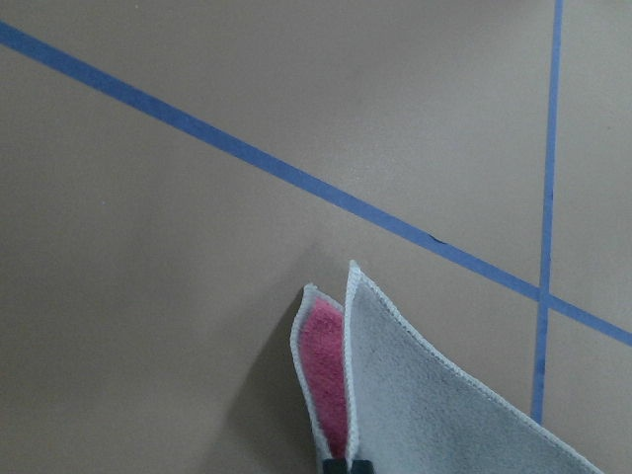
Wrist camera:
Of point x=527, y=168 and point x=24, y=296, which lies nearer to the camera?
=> point x=24, y=296
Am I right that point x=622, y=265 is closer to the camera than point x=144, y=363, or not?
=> Nope
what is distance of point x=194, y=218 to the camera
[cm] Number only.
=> 22.0
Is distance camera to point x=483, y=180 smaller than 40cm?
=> Yep
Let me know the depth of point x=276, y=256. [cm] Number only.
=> 23.5
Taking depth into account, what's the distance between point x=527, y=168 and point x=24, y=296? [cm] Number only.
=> 32.8
